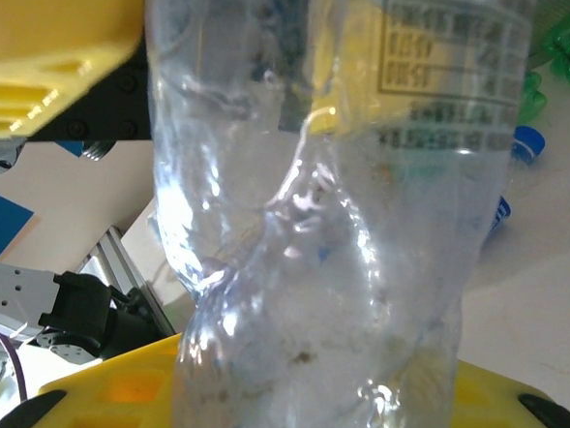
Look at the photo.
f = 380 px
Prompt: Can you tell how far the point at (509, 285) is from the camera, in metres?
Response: roughly 0.298 metres

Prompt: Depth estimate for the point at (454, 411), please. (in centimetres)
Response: roughly 6.0 centimetres

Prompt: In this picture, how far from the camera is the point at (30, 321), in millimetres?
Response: roughly 376 millimetres

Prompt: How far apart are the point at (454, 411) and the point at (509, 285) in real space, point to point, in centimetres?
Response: roughly 28.2 centimetres

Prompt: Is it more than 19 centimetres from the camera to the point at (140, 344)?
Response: yes

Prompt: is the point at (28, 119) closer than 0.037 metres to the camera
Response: no

